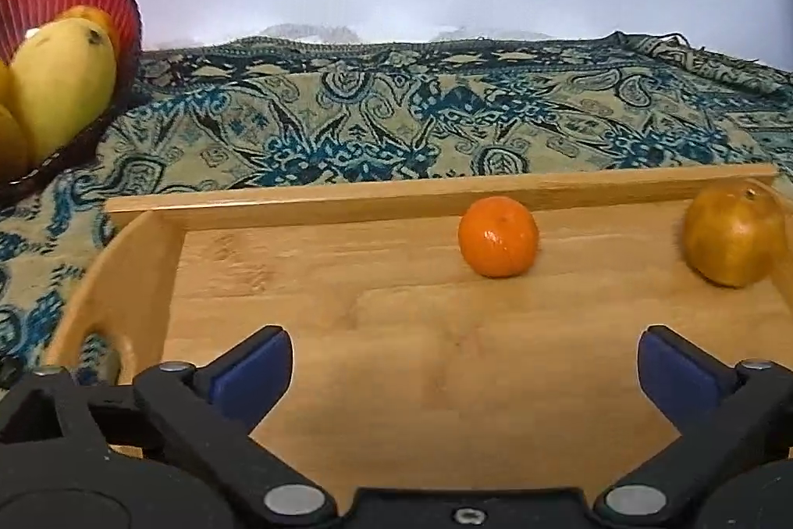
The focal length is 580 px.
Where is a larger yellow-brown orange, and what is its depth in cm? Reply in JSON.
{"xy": [734, 234], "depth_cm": 24.8}
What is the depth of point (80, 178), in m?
0.286
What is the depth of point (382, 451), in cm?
19.6
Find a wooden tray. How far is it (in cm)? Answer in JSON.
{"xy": [393, 347], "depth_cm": 23.3}
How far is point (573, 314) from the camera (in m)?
0.253
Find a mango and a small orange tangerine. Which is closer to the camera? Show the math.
Mango: pixel (62, 89), depth ≈ 29.3 cm
Small orange tangerine: pixel (497, 236), depth ≈ 25.4 cm
Compare the depths: 25.4 < 29.3
Answer: small orange tangerine
